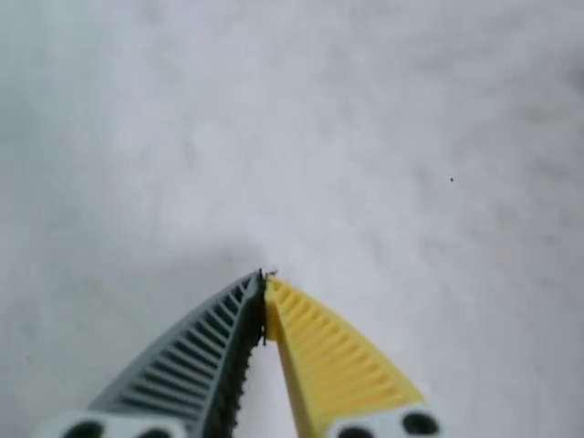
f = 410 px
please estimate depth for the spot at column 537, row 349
13.3 cm from the camera.

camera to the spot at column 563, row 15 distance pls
Roughly 14.5 cm.

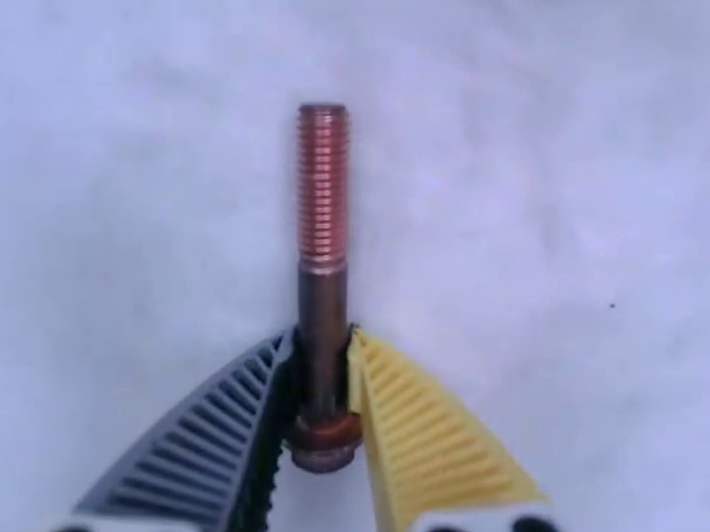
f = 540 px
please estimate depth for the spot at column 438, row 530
7.7 cm from the camera.

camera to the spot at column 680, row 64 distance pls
Roughly 9.5 cm.

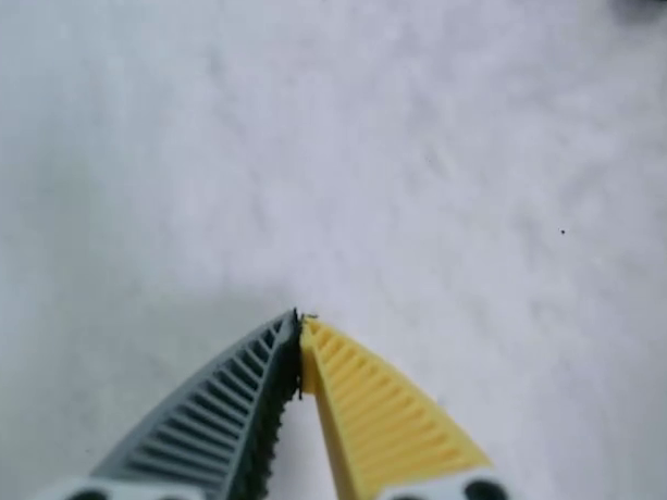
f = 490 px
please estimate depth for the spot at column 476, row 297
14.1 cm from the camera.

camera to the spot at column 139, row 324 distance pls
Roughly 15.1 cm.

